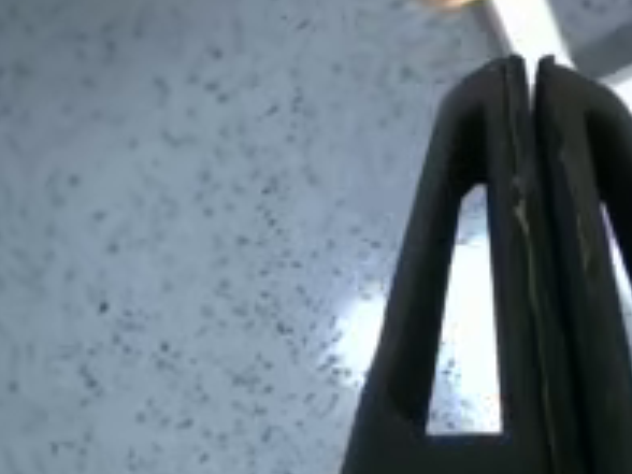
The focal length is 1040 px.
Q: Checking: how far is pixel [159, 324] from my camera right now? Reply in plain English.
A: The camera sees pixel [159, 324] at a depth of 356 mm.
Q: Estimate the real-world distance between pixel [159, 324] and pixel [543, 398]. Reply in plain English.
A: From pixel [159, 324] to pixel [543, 398] it is 286 mm.
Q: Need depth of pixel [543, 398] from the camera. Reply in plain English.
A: The distance from the camera to pixel [543, 398] is 79 mm.
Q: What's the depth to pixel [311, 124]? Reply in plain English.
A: From where the picture was taken, pixel [311, 124] is about 345 mm away.
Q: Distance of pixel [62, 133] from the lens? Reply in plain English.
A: The depth of pixel [62, 133] is 342 mm.
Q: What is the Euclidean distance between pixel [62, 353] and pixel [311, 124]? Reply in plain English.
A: The actual distance between pixel [62, 353] and pixel [311, 124] is close to 110 mm.
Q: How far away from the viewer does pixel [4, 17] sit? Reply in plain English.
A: In this image, the depth of pixel [4, 17] is roughly 334 mm.
